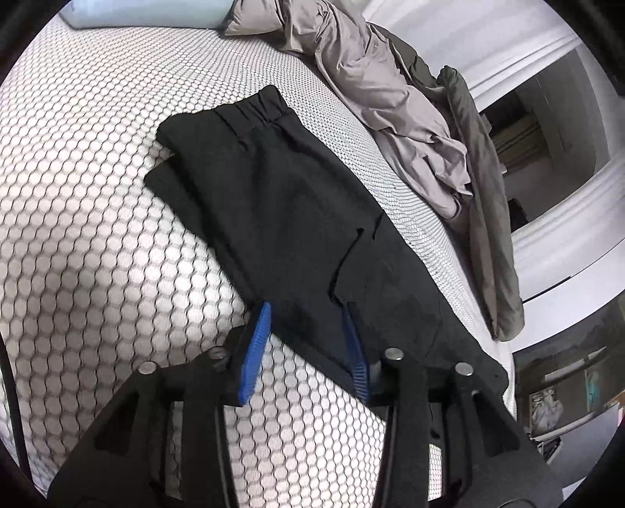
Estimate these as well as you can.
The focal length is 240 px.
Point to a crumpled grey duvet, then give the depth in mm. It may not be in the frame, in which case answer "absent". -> (390, 97), 535 mm
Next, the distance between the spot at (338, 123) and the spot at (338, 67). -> About 213 mm
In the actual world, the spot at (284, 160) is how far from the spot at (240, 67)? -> About 281 mm
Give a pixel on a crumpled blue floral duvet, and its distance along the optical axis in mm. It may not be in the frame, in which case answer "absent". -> absent
